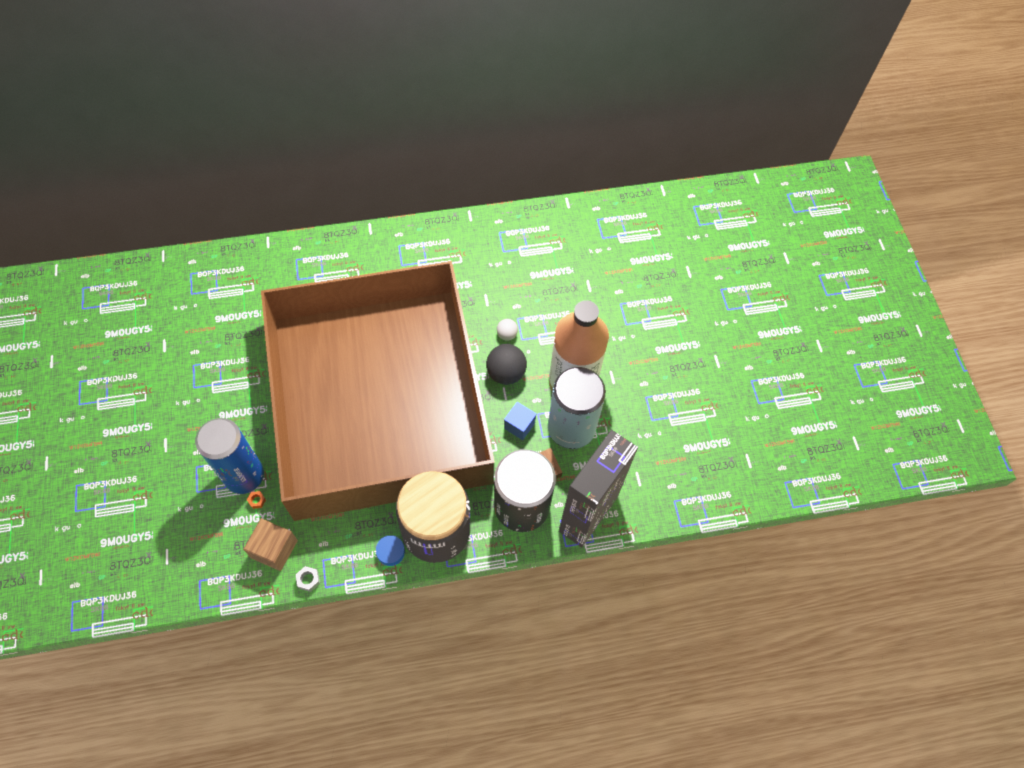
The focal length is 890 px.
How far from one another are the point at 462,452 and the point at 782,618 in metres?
1.098

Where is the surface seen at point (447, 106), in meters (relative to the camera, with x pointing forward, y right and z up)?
(1.317, -0.095, 0.411)

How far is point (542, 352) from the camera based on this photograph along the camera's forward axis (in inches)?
49.97

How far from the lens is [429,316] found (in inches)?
50.67

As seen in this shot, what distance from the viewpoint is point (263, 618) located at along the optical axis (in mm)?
1932

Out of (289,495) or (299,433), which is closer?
(289,495)

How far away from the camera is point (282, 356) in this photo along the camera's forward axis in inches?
49.30

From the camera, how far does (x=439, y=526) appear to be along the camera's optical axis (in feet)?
3.414

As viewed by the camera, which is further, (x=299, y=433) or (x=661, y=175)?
(x=661, y=175)

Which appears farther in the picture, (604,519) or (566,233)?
(566,233)

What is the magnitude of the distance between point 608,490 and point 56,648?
705mm

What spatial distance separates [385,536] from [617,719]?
3.134ft

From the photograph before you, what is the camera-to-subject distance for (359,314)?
4.217ft

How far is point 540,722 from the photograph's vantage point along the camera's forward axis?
1.853m

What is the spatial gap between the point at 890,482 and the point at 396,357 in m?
0.696

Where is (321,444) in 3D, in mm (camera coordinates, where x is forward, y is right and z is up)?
(1195, -256, -81)

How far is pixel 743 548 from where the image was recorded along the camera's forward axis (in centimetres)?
202.8
